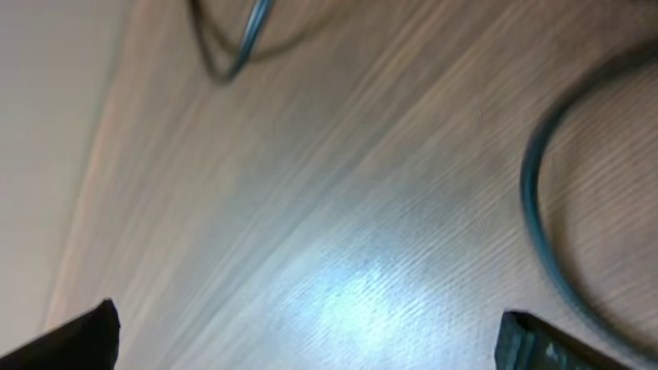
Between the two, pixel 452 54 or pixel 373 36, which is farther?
pixel 373 36

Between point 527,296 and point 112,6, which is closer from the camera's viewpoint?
point 527,296

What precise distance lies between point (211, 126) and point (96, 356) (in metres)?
0.208

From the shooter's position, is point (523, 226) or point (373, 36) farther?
point (373, 36)

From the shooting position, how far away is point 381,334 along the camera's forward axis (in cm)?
20.4

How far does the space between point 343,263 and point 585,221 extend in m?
0.113

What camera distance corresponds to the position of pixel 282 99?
0.228m

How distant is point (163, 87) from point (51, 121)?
14.4 cm

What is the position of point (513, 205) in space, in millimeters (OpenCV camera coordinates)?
(71, 8, 157)

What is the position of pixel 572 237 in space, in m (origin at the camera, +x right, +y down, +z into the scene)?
(0.087, 0.019, 0.146)

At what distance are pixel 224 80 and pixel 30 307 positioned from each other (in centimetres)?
56.6

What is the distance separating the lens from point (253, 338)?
273 millimetres

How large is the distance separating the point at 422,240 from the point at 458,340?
0.151 ft

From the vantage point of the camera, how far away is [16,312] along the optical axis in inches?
22.65

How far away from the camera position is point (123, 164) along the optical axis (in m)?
0.368

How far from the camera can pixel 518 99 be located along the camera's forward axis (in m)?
0.151

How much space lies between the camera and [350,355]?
0.220 metres

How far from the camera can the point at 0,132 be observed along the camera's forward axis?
1.125 feet

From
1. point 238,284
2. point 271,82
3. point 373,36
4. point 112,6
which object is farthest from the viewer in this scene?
point 112,6

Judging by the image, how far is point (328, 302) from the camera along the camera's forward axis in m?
0.225

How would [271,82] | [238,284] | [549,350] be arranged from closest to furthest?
[549,350] → [271,82] → [238,284]

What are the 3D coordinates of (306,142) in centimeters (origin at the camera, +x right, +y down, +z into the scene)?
(-1.3, -2.3, 22.1)

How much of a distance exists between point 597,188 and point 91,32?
1.190 feet
